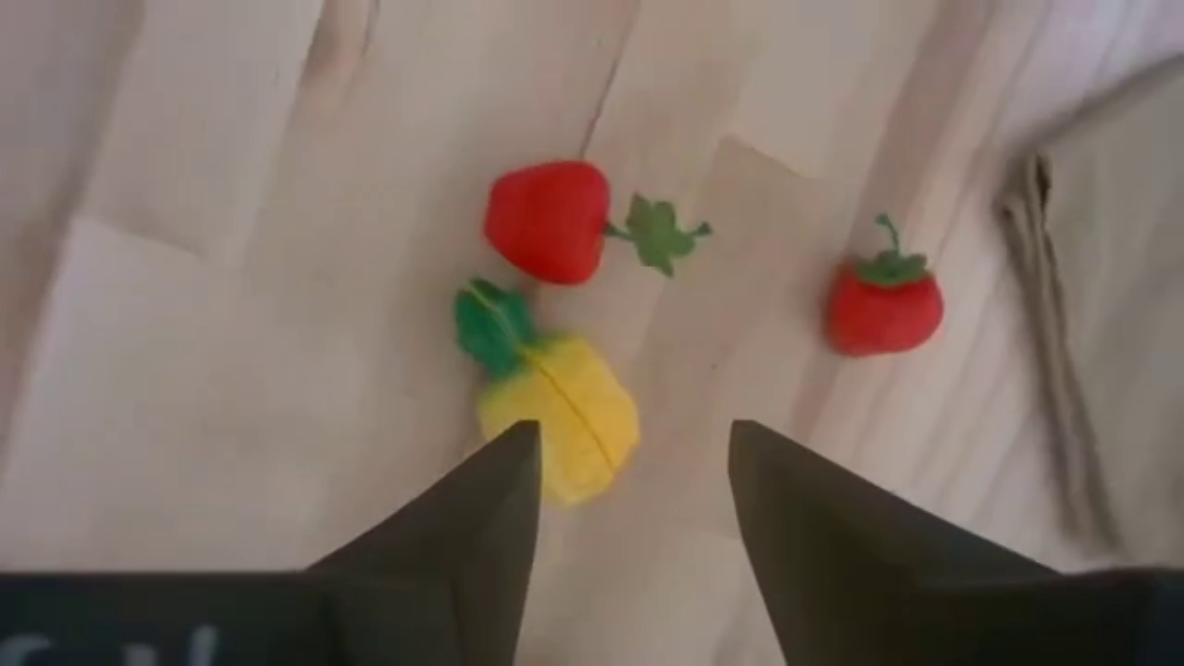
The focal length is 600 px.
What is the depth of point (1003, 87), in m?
0.250
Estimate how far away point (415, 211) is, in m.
0.208
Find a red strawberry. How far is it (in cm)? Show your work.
Location: (885, 308)
Endpoints: (848, 354), (920, 256)
Size in the image = √((920 − 848)² + (354 − 256)²) = 122 px
Physical size ≈ 4.6 cm
Distance from the camera = focal length × physical size ÷ size in the image = 600 × 4.6 ÷ 122 = 22.6 cm
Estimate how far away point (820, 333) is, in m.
0.253
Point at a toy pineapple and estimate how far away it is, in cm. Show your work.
Location: (552, 387)
Endpoints: (455, 319), (620, 465)
Size in the image = √((620 − 455)² + (465 − 319)²) = 220 px
Physical size ≈ 7.2 cm
Distance from the camera = focal length × physical size ÷ size in the image = 600 × 7.2 ÷ 220 = 19.6 cm
